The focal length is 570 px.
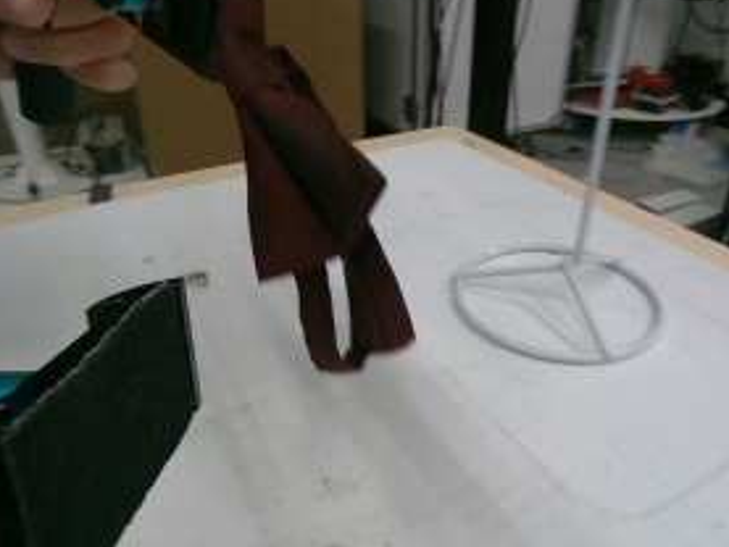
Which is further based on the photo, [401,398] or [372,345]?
[401,398]

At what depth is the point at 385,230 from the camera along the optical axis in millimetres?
471

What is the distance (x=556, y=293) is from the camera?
0.381 meters

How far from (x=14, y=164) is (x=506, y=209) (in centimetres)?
240.9

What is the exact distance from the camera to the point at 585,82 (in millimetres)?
2768

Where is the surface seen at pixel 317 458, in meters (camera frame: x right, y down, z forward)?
(-0.021, 0.086, 0.268)

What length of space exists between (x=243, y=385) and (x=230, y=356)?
0.029 meters

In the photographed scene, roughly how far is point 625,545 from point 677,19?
3333mm

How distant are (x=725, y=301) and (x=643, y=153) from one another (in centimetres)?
259.0

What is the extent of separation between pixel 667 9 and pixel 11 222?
3015 mm

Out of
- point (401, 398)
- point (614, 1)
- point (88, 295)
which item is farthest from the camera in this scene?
point (614, 1)

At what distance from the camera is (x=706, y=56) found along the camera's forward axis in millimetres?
2883

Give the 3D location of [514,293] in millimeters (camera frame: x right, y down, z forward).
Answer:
(103, 13, 383)

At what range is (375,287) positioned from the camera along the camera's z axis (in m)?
0.185

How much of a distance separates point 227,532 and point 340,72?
1.721m

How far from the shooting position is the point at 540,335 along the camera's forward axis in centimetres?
34.2

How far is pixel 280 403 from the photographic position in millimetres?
301

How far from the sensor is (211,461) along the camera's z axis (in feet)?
0.887

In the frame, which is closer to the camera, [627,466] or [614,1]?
[627,466]

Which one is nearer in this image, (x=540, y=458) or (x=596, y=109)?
(x=540, y=458)

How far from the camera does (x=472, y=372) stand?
1.037ft

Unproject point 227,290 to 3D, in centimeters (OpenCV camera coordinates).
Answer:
(-9.2, 1.2, 39.9)

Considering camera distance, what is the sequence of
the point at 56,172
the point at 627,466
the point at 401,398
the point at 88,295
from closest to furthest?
the point at 627,466 < the point at 401,398 < the point at 88,295 < the point at 56,172
